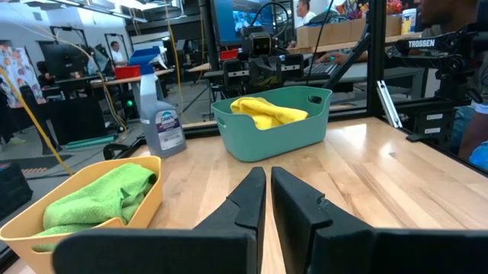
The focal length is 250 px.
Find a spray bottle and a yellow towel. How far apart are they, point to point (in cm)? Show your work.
Spray bottle: at (162, 125), depth ~ 65.3 cm
Yellow towel: at (270, 115), depth ~ 59.4 cm
Offset across the image ~ 28.1 cm
Depth offset = 65.3 - 59.4 = 5.9 cm
Total distance = sqrt(offset across the image**2 + depth offset**2) = sqrt(28.1**2 + 5.9**2) = 28.7 cm
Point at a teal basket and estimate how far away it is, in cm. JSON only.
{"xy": [253, 144], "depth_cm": 54.4}
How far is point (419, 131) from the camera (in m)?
0.765
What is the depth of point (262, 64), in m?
0.563
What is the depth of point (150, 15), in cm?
543.3
